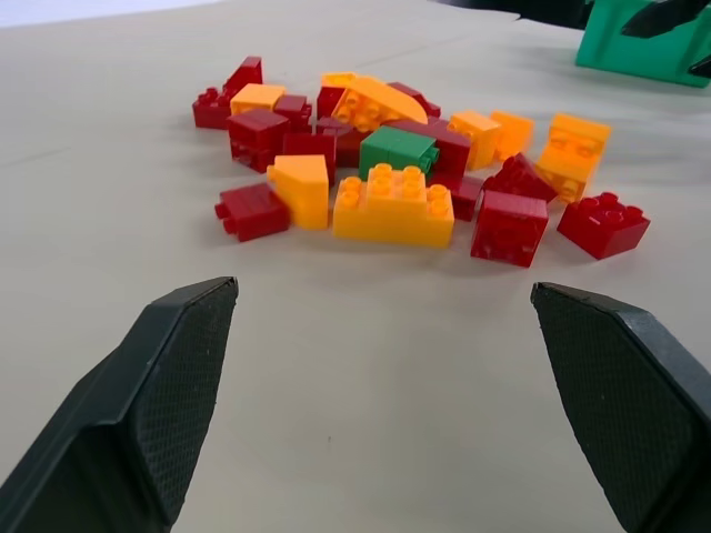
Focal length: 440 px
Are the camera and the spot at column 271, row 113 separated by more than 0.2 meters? yes
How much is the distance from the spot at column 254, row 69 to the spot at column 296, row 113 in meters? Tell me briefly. That's roughly 0.085 meters.
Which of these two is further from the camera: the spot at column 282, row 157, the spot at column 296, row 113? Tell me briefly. Farther: the spot at column 296, row 113
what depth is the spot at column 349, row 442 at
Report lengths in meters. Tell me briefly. The spot at column 349, row 442 sits about 0.140 meters away.
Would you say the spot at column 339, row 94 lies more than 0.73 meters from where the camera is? no
